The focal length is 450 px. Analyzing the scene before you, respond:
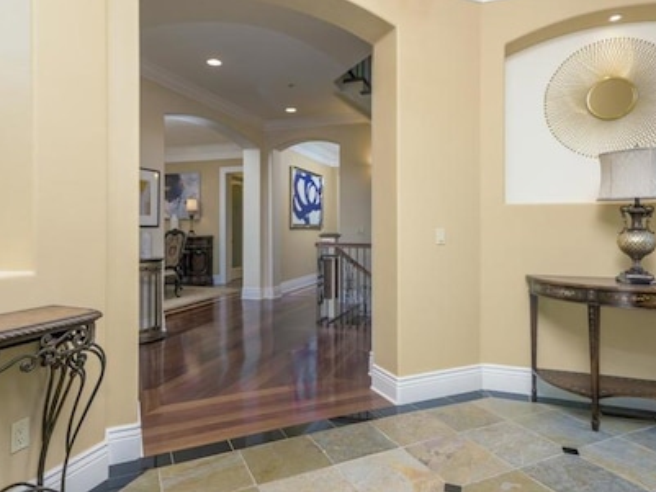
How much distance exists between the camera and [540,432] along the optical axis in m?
2.61

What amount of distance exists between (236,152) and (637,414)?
8.24 m

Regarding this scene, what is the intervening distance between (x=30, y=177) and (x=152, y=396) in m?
1.94

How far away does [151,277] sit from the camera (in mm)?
4959

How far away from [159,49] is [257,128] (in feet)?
8.87

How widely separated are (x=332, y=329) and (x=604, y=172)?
11.2 ft

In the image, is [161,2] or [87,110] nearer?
[87,110]

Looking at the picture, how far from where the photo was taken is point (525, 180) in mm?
3206

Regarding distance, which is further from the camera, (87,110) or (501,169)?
(501,169)

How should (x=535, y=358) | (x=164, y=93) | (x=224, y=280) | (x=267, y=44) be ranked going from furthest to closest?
(x=224, y=280), (x=164, y=93), (x=267, y=44), (x=535, y=358)

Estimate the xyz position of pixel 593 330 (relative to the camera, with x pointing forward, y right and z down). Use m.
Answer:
(2.57, 1.56, 0.49)

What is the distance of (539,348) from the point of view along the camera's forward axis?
3.15 m

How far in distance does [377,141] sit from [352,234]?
4419 millimetres

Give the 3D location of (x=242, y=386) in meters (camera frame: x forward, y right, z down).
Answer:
(3.45, -0.62, 1.03)

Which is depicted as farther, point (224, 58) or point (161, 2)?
point (224, 58)

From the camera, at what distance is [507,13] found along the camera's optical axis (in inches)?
120

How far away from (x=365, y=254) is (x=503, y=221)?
3.10 m

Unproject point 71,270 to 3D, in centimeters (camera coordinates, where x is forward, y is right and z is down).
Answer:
(204, -112, 10)

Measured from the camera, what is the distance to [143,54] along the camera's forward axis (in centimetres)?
465

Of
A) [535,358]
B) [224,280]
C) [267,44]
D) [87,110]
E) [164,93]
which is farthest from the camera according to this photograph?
[224,280]

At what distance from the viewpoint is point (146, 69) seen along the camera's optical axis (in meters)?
4.97

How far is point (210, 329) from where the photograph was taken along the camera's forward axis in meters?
5.35

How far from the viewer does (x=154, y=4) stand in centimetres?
329
